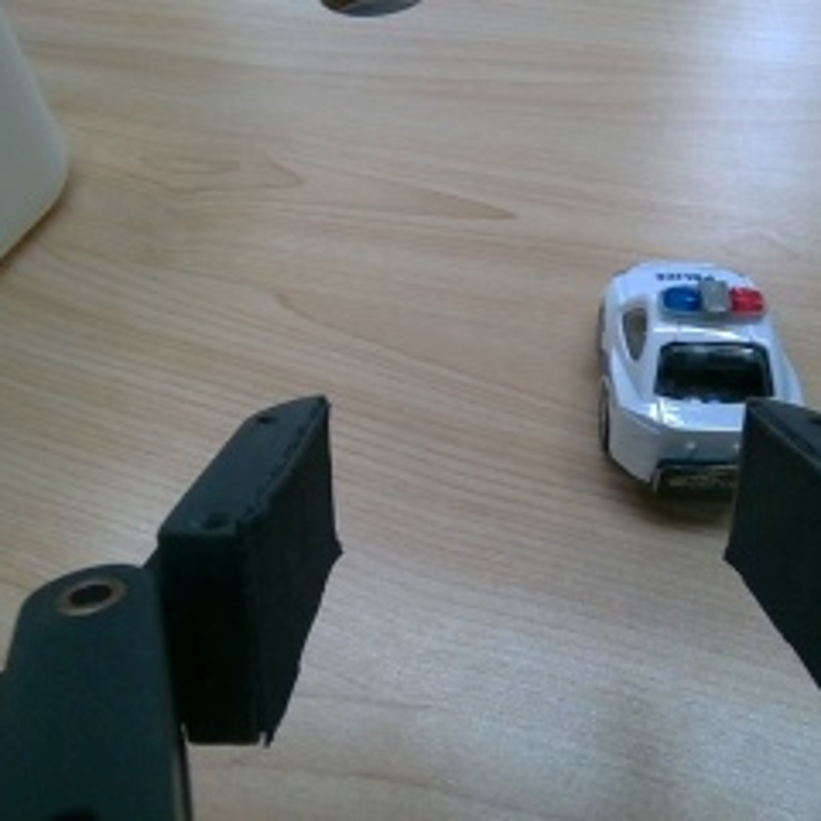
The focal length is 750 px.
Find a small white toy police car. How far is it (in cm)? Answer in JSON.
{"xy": [692, 350], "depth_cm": 15.4}
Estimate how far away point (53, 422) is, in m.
0.19
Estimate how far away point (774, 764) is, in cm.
13.6
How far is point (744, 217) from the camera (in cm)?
22.4
